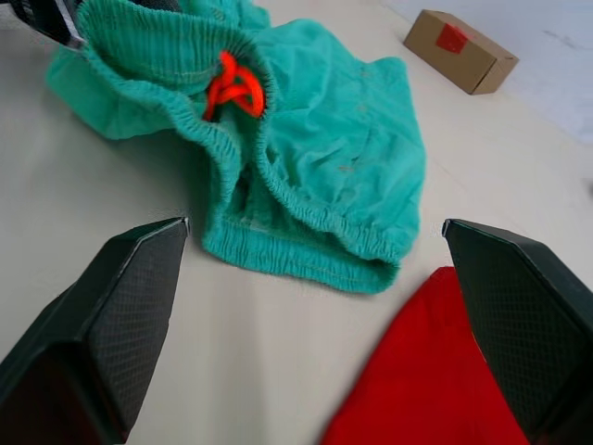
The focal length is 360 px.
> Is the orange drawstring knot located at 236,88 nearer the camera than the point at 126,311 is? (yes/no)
no
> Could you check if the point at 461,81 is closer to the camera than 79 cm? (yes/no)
yes
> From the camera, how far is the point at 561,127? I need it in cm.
~59.4 cm
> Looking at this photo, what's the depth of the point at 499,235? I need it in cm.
~7.8 cm
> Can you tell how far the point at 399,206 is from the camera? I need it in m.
~0.236 m
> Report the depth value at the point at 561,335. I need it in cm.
~5.8 cm
